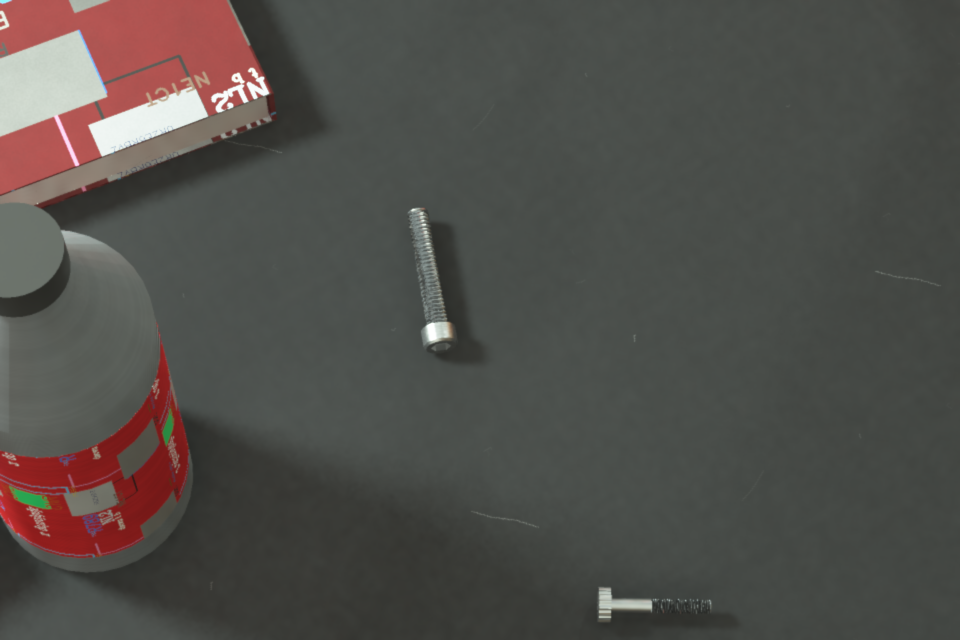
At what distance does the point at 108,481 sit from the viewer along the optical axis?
742mm

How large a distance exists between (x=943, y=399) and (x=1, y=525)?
0.335m

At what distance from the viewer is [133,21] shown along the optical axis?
0.878 m

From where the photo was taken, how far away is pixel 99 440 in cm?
71.3

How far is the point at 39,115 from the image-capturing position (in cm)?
86.1

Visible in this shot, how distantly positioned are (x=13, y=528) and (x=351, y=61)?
0.739 feet

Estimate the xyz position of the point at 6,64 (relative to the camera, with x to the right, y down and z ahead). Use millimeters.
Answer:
(-175, -94, 870)

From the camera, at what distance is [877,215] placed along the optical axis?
0.872m

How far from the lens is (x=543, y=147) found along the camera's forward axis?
882 millimetres

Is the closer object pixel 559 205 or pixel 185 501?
pixel 185 501

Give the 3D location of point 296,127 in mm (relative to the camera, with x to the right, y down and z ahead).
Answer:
(-69, -72, 884)

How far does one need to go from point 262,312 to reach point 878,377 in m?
0.223

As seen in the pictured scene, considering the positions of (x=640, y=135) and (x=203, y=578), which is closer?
(x=203, y=578)

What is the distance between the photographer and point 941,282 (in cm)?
86.0

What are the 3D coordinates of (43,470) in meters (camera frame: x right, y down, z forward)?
(-0.134, 0.046, 0.721)

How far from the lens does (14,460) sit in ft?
2.354

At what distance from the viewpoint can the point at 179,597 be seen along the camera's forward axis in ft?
2.640

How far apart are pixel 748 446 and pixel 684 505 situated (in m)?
0.032

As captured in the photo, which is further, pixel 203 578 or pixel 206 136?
pixel 206 136

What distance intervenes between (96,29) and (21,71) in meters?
0.032
